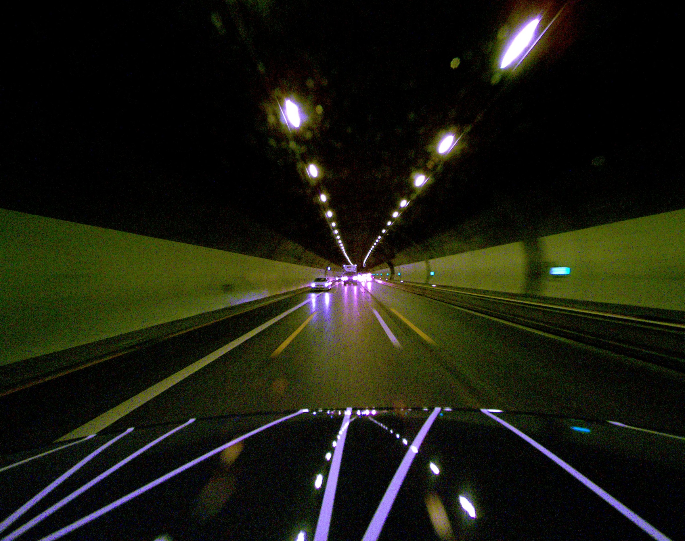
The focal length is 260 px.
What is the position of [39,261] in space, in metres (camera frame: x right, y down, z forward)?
(-6.61, -0.19, 5.94)

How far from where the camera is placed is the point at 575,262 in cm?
1138

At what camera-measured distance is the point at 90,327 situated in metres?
6.87

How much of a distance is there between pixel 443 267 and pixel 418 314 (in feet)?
63.9

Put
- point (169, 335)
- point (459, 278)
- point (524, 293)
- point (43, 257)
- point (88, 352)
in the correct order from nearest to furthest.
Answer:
point (43, 257), point (88, 352), point (169, 335), point (524, 293), point (459, 278)

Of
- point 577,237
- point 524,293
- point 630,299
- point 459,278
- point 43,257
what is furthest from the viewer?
point 459,278

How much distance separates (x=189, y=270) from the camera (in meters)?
11.2

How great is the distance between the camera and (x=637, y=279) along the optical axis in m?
8.79

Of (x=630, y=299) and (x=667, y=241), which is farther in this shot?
(x=630, y=299)

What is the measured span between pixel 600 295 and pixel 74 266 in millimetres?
17185

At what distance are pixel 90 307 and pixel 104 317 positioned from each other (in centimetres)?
45

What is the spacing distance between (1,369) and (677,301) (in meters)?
16.7

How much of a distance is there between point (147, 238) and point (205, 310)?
4.37m

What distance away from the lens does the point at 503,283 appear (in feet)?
54.8

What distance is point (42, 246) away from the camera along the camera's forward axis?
19.5ft

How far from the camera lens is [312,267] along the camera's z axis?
42.6 m

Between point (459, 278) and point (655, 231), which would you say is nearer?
point (655, 231)

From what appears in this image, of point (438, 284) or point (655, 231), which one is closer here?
point (655, 231)

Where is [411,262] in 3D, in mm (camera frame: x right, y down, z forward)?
(11508, -1213, 43118)

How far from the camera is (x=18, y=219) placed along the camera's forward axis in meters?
5.43

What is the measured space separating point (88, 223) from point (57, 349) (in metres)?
3.05

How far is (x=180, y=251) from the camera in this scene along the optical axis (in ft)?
34.3

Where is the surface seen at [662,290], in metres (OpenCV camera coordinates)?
(10.25, 0.63, 8.04)
